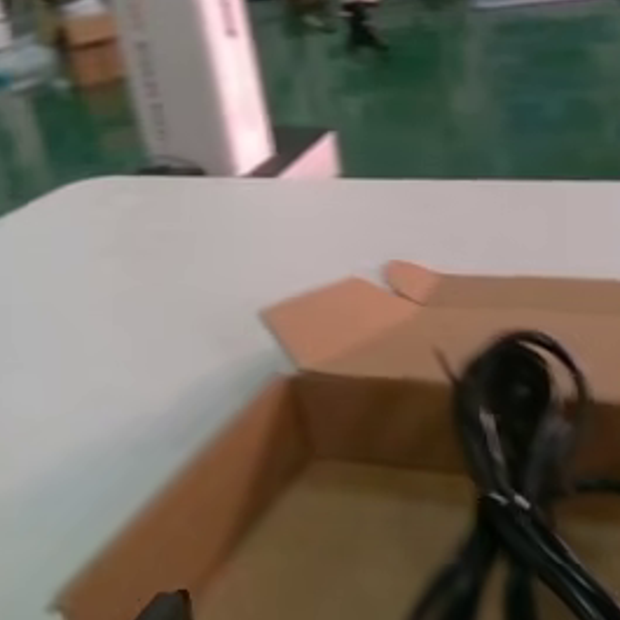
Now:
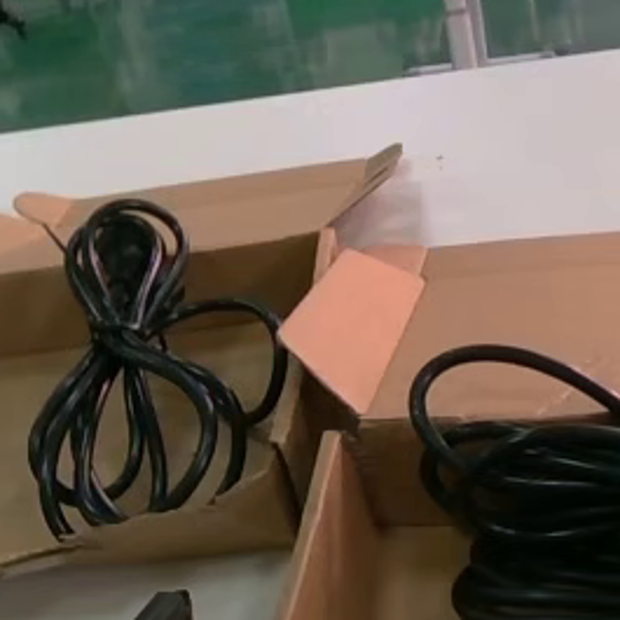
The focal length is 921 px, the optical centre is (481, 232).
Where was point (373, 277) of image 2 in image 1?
out of view
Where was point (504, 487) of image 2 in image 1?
out of view
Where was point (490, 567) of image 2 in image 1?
out of view
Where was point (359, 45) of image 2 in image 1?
out of view
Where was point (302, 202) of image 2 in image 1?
out of view
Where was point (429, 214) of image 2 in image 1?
out of view
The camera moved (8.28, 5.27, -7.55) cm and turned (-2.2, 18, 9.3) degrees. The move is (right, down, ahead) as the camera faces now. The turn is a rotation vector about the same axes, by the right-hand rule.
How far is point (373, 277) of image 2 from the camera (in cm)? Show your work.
Same point in image 1: out of view, so can't triangulate
Depth ~ 48.0 cm
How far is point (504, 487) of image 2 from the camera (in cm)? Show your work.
Same point in image 1: out of view, so can't triangulate
Depth ~ 32.5 cm
